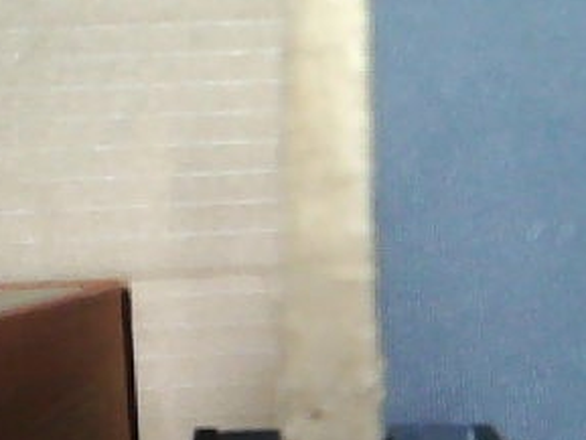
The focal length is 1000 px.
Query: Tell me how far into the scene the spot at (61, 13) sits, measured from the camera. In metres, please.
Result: Maybe 0.273 metres.
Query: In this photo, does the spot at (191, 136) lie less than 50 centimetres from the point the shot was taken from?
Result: yes
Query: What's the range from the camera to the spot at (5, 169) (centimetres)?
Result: About 27.2 centimetres.
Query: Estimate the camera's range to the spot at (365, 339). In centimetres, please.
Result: 8.2 centimetres from the camera.
